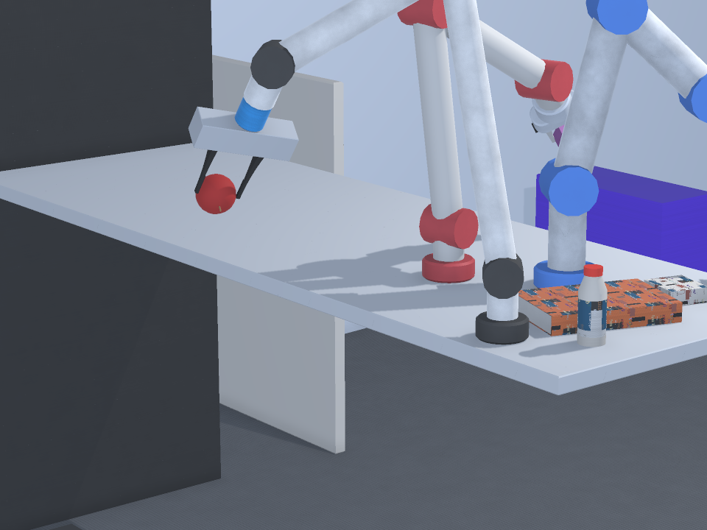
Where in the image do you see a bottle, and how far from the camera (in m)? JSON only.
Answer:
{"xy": [592, 308], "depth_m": 3.161}

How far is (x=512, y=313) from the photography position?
319.7cm

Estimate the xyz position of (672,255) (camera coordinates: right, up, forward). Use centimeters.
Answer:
(98.1, 2.8, 623.1)

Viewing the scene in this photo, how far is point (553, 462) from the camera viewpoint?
16.837 feet

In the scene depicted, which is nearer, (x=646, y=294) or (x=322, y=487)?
(x=646, y=294)

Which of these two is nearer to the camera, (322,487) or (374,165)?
(322,487)

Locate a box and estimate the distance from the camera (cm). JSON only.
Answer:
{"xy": [680, 288], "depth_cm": 340.3}

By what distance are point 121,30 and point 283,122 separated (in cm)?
154.2

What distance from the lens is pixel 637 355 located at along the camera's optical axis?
3.132 metres

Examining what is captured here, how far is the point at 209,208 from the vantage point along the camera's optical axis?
3.185 m

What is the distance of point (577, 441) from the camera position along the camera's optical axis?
5286 millimetres

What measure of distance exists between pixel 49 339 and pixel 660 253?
2.266 metres

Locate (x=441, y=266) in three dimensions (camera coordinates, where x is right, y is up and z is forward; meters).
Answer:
(0.154, -0.002, 3.540)

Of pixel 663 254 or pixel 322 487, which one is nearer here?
pixel 322 487

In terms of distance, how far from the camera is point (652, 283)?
343.8 cm

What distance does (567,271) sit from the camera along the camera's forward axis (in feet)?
11.448

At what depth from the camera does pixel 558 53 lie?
6.689m

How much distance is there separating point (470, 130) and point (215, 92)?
2313 millimetres

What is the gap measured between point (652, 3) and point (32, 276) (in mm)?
3111
